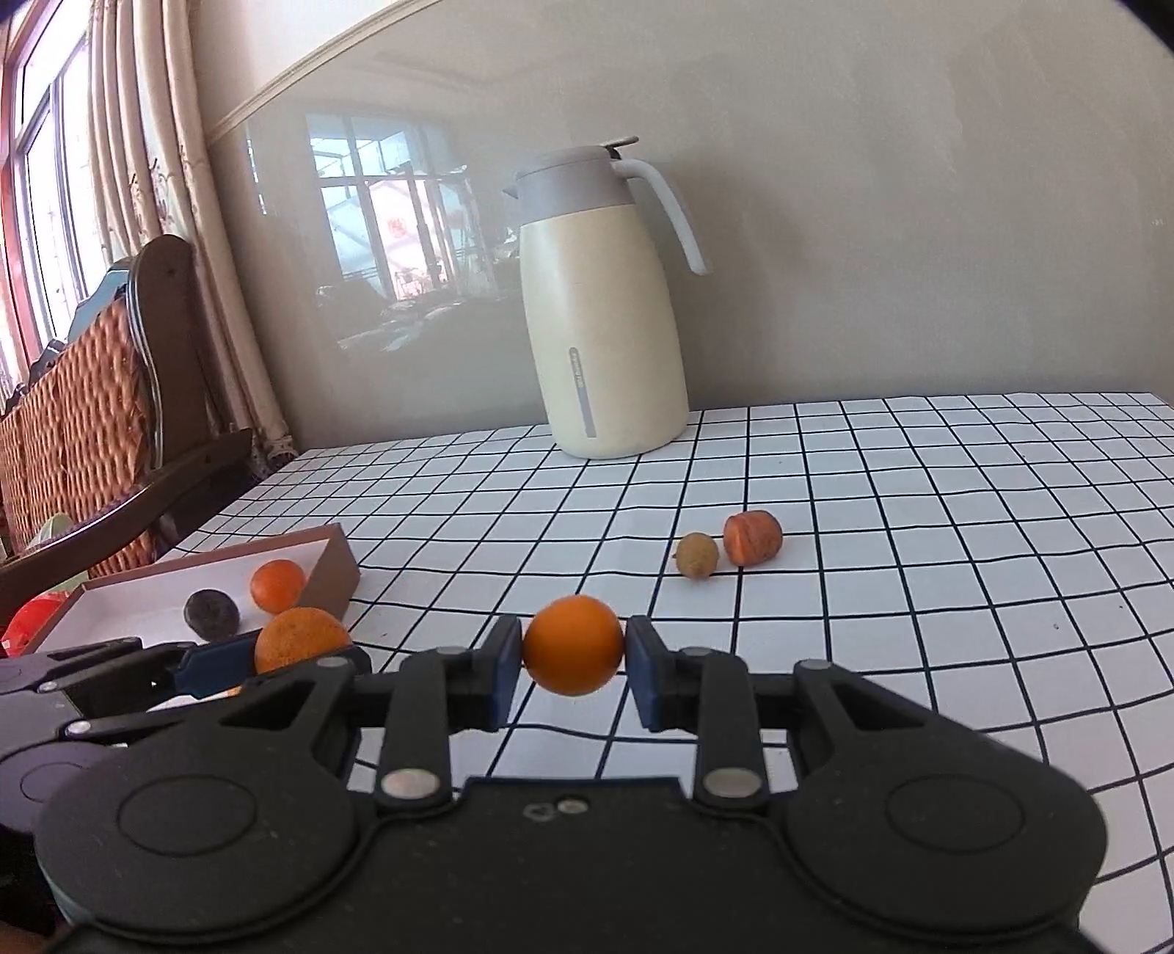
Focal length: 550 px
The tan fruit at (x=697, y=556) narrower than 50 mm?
yes
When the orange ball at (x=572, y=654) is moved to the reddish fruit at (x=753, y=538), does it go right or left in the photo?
right
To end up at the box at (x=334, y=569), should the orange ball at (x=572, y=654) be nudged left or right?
left
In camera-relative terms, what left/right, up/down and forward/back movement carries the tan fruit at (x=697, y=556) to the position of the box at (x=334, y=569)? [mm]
left 226; down 15; forward 45
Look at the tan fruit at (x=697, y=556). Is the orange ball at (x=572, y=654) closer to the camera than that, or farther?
closer
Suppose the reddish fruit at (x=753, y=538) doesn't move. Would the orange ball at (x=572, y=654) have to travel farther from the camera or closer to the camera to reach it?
farther
